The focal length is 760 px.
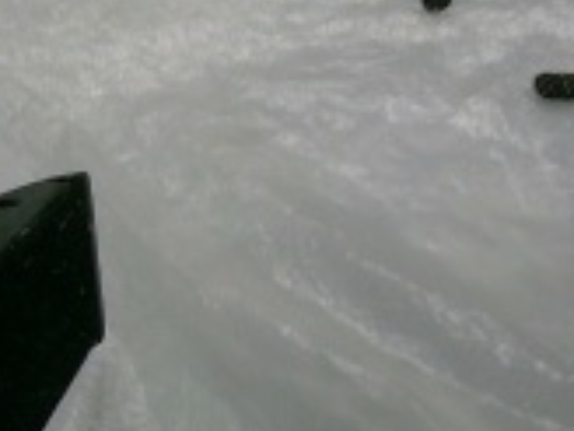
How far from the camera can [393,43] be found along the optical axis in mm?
149

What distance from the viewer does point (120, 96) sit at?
0.15m

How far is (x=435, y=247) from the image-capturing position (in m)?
0.13

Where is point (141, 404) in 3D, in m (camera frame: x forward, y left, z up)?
(0.127, 0.023, -0.030)

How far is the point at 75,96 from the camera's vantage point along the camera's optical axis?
6.04 inches

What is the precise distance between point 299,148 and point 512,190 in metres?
0.04

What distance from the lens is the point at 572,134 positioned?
0.448 ft

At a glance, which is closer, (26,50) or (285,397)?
(285,397)

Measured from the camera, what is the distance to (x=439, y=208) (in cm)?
13.4

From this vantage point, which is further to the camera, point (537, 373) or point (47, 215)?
point (537, 373)

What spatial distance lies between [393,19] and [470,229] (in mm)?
48

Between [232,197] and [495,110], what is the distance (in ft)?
0.17

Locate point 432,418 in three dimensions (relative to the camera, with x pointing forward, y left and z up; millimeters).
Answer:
(121, -23, -31)

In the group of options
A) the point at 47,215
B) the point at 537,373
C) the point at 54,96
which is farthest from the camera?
the point at 54,96

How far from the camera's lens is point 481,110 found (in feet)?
0.46

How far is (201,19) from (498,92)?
63 mm

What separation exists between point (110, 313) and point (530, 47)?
9.3 centimetres

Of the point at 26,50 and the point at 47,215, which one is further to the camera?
the point at 26,50

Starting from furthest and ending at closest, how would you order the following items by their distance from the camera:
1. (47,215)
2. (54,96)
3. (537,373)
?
1. (54,96)
2. (537,373)
3. (47,215)

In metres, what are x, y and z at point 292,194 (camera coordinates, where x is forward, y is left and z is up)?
(0.139, -0.001, 0.004)

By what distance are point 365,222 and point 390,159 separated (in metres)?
0.01

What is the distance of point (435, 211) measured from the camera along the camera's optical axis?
134 millimetres

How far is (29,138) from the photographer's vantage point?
15.1 cm
